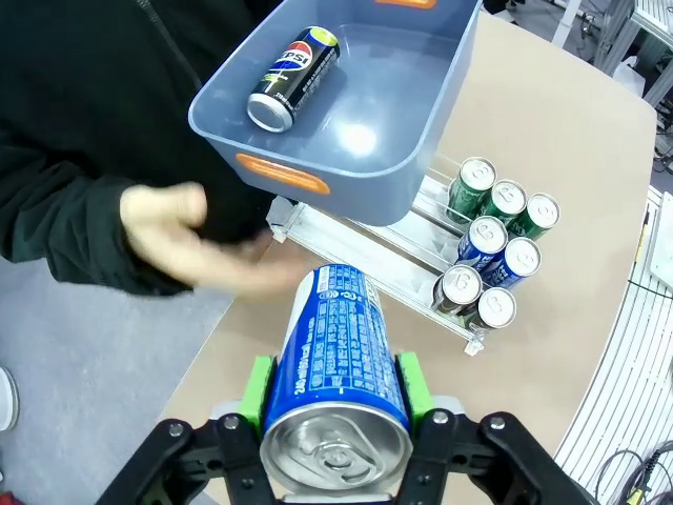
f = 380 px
[request] Please determine how far apart the spot at pixel 355,322 and the dispenser at 347,238 are. Give it in cm. Digits only.
[reply] 47.9
[request] Estimate the distance between the camera and the dispenser at 347,238. Give it in cm. Digits only.
[reply] 62.1
[request] Quick check: how far is the spot at pixel 603,20 from the spot at pixel 21,144? Give it in cm. Digits only.
[reply] 303.0
[request] Which object lies further away from the lens, the spot at pixel 355,322 or the spot at pixel 462,273?
[reply] spot at pixel 462,273
